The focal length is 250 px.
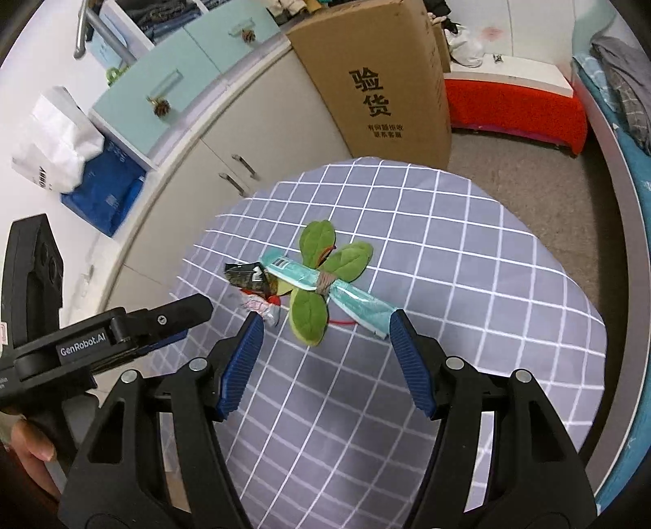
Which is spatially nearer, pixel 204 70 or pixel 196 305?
pixel 196 305

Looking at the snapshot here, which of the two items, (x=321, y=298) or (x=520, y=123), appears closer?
(x=321, y=298)

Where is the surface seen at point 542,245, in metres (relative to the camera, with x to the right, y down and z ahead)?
(0.206, -0.005, 0.177)

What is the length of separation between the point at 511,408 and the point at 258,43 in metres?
1.07

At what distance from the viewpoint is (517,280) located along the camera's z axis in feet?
0.58

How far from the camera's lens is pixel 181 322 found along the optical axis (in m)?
0.12

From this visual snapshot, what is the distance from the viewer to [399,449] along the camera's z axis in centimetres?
15.5

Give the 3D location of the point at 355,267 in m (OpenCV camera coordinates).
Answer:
(0.027, 0.016, 0.244)

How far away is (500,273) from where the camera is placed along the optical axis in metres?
0.19

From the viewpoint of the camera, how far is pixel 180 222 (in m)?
0.57

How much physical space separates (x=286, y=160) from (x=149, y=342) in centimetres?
83.8

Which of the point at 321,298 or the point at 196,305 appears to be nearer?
the point at 196,305

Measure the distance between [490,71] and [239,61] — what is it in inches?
41.88

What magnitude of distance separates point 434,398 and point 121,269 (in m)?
0.66

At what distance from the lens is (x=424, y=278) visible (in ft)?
0.72

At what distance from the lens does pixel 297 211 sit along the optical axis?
12.84 inches

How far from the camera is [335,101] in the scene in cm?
87.8

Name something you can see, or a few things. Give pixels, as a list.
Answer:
- thin red string [343,322]
